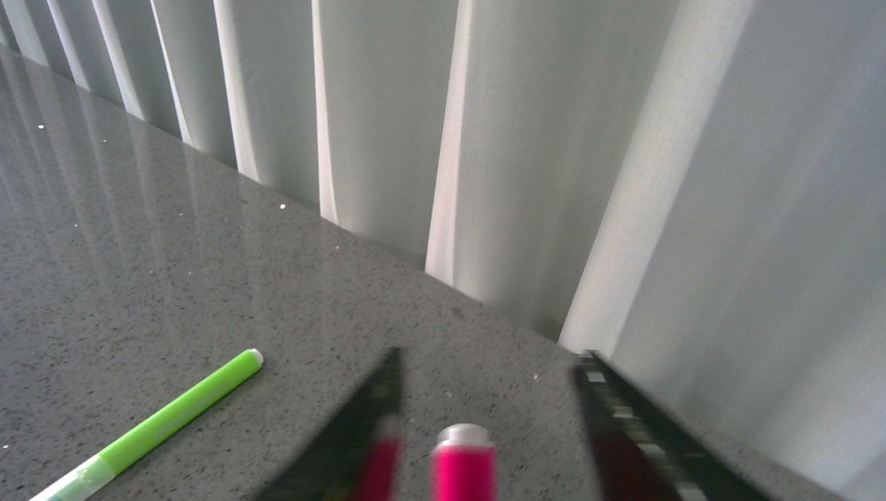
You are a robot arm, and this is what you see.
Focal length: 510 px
Q1. How far forward until the jaws are level with the lime-green marker? No need to be exact.
A1. 88 millimetres

Q2. Give the two-axis move, ignoring depth, that centers the gripper on the lime-green marker. No need to be exact.
A2. 192 millimetres left; 160 millimetres down

